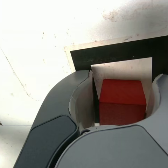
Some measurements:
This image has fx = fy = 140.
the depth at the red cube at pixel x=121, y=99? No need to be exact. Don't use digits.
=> Twelve centimetres
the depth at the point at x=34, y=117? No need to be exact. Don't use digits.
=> Twenty-one centimetres
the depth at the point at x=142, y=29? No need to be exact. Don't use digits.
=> Twelve centimetres
